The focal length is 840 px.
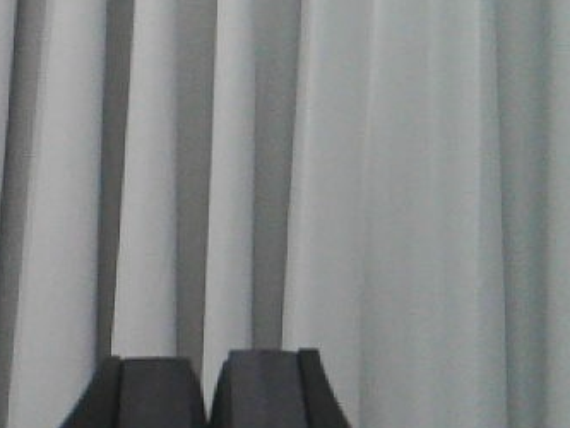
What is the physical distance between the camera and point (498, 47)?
87.7 cm

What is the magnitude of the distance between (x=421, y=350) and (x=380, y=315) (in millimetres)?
49

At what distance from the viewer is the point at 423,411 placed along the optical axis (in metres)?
0.820

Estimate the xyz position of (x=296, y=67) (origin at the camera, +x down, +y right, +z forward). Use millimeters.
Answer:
(-153, 12, 888)

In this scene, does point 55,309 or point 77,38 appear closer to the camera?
point 55,309

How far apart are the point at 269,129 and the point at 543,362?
35.1cm

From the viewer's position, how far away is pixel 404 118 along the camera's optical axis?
0.839 m

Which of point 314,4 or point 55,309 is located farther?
point 314,4

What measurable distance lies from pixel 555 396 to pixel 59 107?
55.8 centimetres

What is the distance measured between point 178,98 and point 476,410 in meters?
0.422

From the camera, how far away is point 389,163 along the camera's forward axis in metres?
0.836

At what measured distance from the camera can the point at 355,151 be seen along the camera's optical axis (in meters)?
0.838

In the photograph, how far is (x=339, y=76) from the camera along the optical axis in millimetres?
844

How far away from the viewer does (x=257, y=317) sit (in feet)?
2.687

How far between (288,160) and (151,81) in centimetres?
16.3

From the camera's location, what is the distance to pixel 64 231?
0.835 m

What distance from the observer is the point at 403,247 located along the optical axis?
2.732ft

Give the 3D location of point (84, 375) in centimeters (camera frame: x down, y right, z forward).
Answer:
(15.6, -19.2, 79.9)

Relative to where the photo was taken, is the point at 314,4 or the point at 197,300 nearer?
the point at 197,300

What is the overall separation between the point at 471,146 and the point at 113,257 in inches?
14.56

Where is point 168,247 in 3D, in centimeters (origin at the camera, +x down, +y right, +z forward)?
(3.5, -11.7, 84.3)
